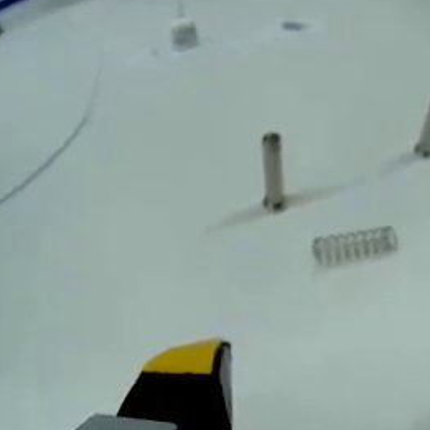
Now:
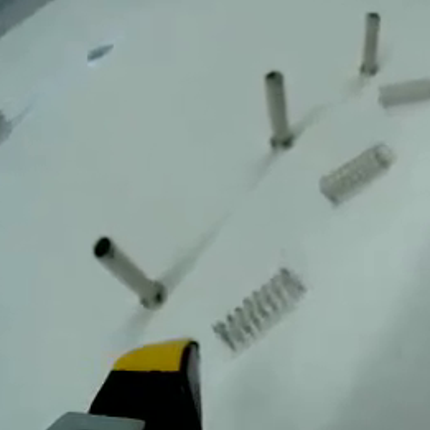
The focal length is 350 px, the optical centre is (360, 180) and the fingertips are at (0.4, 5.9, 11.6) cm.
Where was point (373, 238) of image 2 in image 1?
out of view
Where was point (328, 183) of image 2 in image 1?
out of view
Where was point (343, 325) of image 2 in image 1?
[411, 287]
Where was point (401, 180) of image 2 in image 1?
out of view
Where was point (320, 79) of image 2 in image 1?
out of view
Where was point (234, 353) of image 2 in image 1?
[321, 266]
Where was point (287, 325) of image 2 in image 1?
[370, 268]
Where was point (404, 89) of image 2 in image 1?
out of view
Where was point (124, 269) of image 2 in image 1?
[273, 167]
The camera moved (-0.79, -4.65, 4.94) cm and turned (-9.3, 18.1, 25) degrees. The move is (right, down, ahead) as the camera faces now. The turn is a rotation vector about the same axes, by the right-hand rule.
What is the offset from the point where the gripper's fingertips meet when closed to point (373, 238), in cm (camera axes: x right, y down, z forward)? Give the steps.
Same point in image 1: out of view, so can't triangulate
Depth by eye ≈ 20.4 cm
Right of the camera = (x - centre x) * depth / focal length = (373 - 360) * 20.4 / 350 = 0.8 cm
Down from the camera = (y - centre y) * depth / focal length = (238 - 180) * 20.4 / 350 = 3.4 cm
From the fingertips = (right, down, depth) - fingertips = (0.8, 3.4, 20.4) - (0.4, 5.9, 11.6) = (0.4, -2.5, 8.8) cm
Would the fingertips close on that exact spot? no
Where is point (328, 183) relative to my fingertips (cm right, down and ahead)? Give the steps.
Same point in image 1: out of view, so can't triangulate
Depth by eye ≈ 21.7 cm
Right of the camera = (x - centre x) * depth / focal length = (328 - 360) * 21.7 / 350 = -2.0 cm
Down from the camera = (y - centre y) * depth / focal length = (183 - 180) * 21.7 / 350 = 0.2 cm
From the fingertips = (right, down, depth) - fingertips = (-2.0, 0.2, 21.7) - (0.4, 5.9, 11.6) = (-2.4, -5.7, 10.1) cm
Would the fingertips close on that exact spot? no
